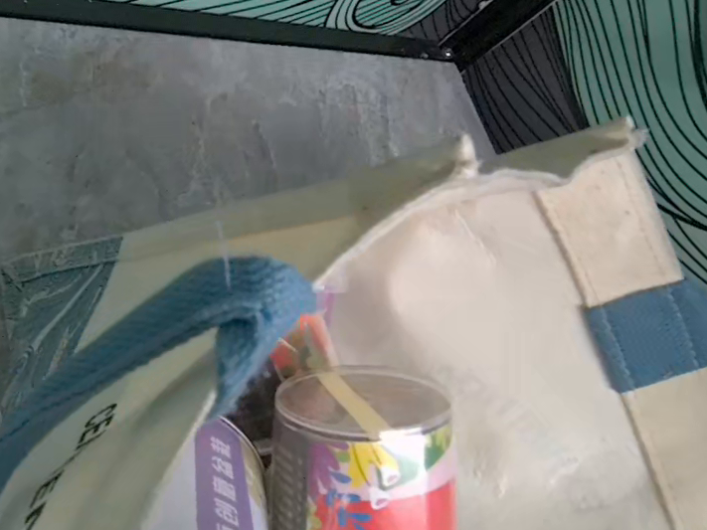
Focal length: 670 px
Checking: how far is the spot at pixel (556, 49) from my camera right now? approximately 793mm
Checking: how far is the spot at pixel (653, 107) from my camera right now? approximately 757mm
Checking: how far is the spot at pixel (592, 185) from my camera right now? approximately 302mm
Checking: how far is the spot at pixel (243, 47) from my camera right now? approximately 550mm
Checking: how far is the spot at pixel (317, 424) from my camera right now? approximately 218mm
